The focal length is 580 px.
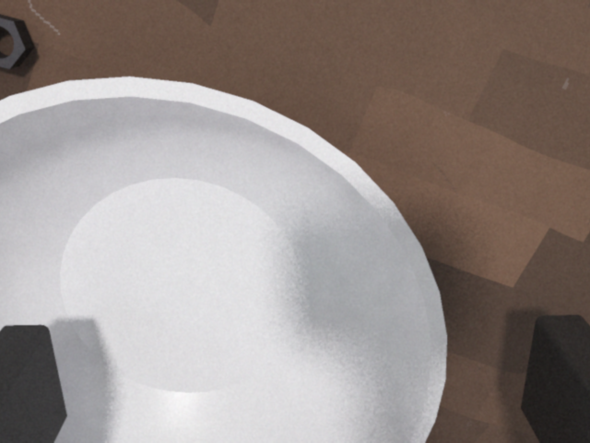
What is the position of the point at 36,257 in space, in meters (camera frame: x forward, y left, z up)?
(0.132, 0.059, -0.008)

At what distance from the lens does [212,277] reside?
139 mm

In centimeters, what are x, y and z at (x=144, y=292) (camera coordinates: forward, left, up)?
(14.0, 3.7, -1.7)

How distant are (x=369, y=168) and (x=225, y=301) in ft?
0.15

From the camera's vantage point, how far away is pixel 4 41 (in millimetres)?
122

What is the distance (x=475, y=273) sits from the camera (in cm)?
14.3

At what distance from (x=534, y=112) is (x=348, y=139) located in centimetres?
4.1

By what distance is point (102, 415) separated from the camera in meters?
0.15

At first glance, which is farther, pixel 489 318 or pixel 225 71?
pixel 489 318

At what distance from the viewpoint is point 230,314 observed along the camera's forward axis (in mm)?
143

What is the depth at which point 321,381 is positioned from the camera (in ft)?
0.46

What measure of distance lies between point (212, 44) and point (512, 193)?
0.08 metres

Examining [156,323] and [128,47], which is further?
[156,323]

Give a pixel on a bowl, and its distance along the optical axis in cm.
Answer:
(169, 269), 13.8 cm

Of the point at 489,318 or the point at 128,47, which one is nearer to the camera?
the point at 128,47

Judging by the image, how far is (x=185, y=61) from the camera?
0.12m

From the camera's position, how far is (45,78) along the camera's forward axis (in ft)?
0.41
